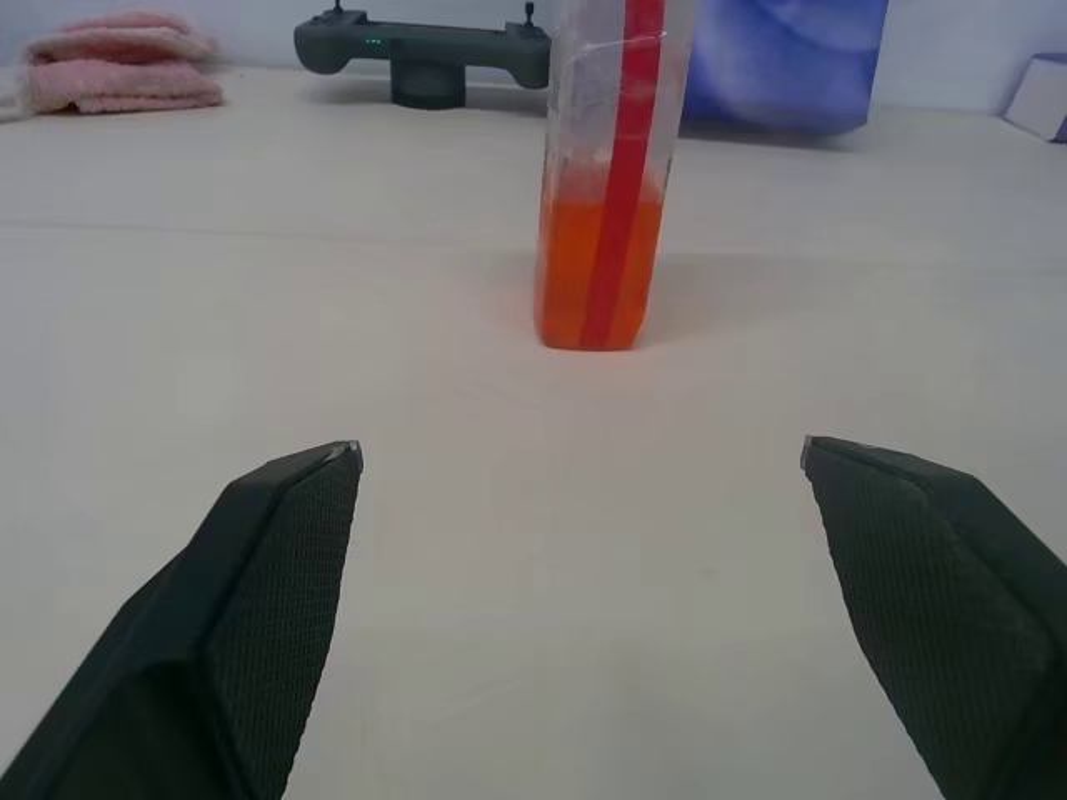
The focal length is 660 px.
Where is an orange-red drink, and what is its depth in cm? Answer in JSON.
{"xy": [594, 275], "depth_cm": 24.6}
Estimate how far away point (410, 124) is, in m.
0.507
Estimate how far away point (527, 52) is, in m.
0.505
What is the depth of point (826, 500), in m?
0.096
